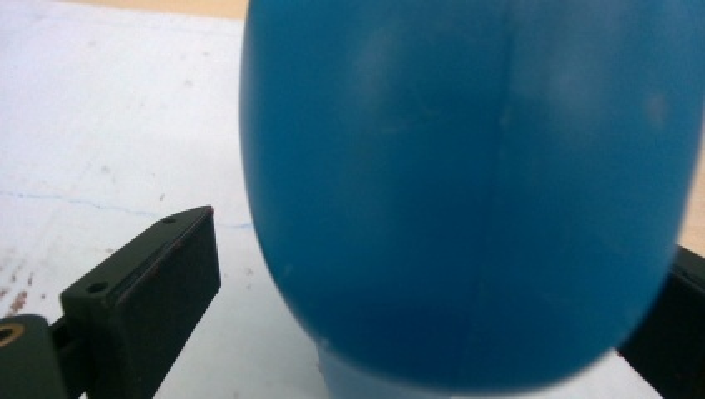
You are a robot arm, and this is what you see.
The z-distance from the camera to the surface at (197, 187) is 22.3 cm.
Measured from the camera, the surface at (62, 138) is 24.5 cm away.
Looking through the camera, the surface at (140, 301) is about 6.4 cm away.
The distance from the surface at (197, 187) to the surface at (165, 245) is 16.1 cm.
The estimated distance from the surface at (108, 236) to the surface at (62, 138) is 9.6 cm.
